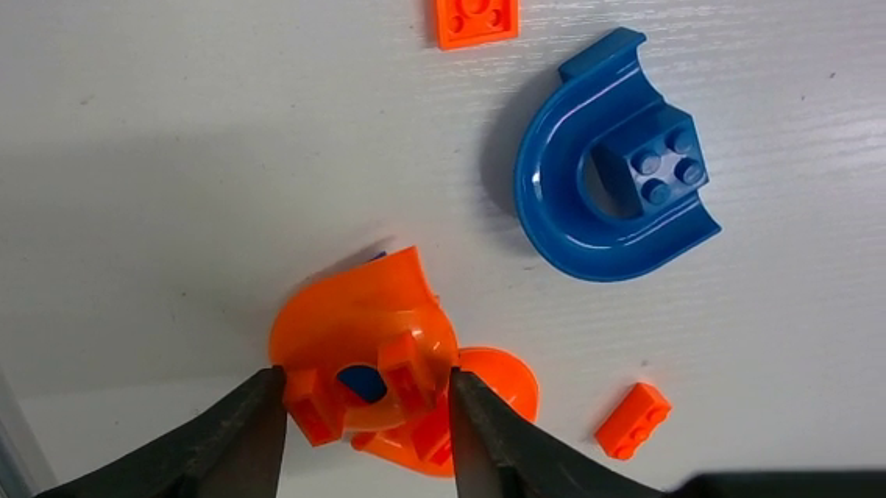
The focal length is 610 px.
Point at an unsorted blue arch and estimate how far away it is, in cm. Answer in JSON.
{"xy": [551, 169], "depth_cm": 13.0}
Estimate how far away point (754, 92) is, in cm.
14.1
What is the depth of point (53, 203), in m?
0.123
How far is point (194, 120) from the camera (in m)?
0.120
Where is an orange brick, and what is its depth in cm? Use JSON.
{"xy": [351, 320], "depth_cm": 13.9}
